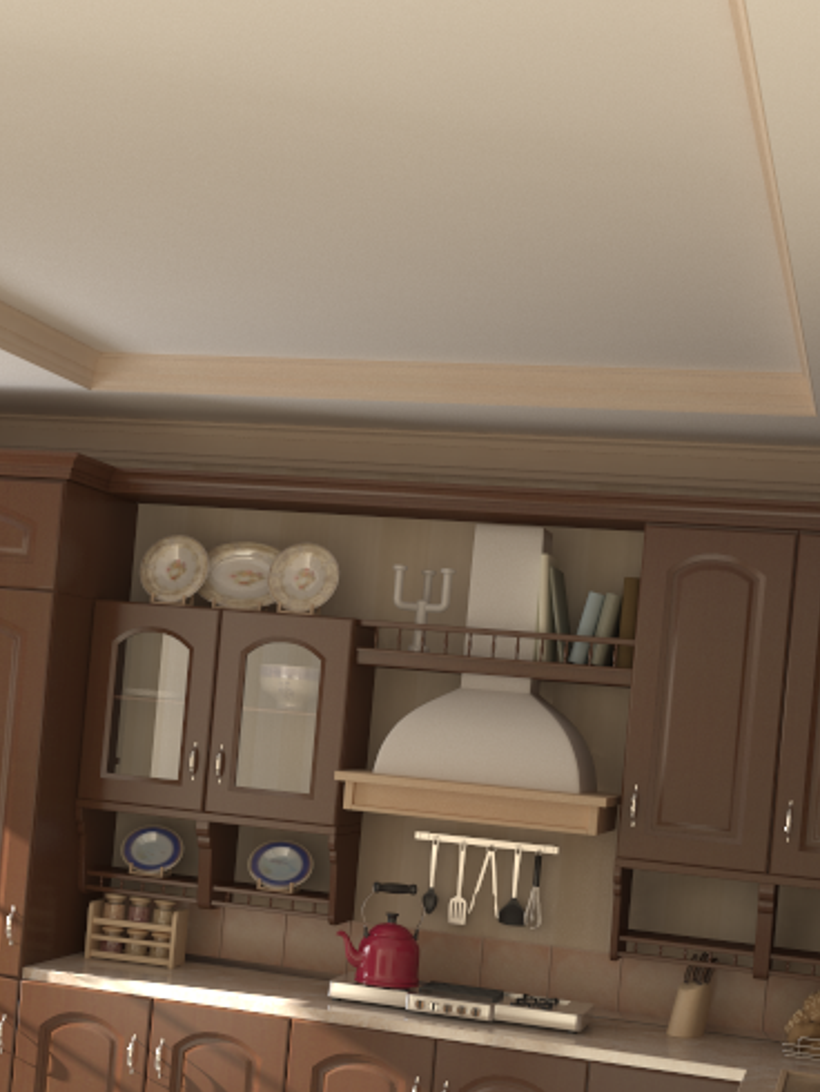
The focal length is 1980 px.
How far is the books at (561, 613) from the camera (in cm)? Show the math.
Endpoints: (558, 566), (556, 660)
True size: about 26.9 cm
Size in the image = sqrt((558 - 556)^2 + (660 - 566)^2) = 94 px
Depth = focal length * true size / size in the image = 1980 * 26.9 / 94 = 566.6 cm
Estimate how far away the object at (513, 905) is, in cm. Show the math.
Endpoints: (514, 854), (510, 926)
True size: about 21.1 cm
Size in the image = sqrt((514 - 510)^2 + (926 - 854)^2) = 72 px
Depth = focal length * true size / size in the image = 1980 * 21.1 / 72 = 580.2 cm
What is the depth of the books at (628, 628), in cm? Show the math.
Endpoints: (633, 576), (623, 667)
True size: about 25.9 cm
Size in the image = sqrt((633 - 623)^2 + (667 - 576)^2) = 92 px
Depth = focal length * true size / size in the image = 1980 * 25.9 / 92 = 557.4 cm
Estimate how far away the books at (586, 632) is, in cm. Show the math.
Endpoints: (596, 591), (577, 664)
True size: about 21.5 cm
Size in the image = sqrt((596 - 577)^2 + (664 - 591)^2) = 75 px
Depth = focal length * true size / size in the image = 1980 * 21.5 / 75 = 567.6 cm
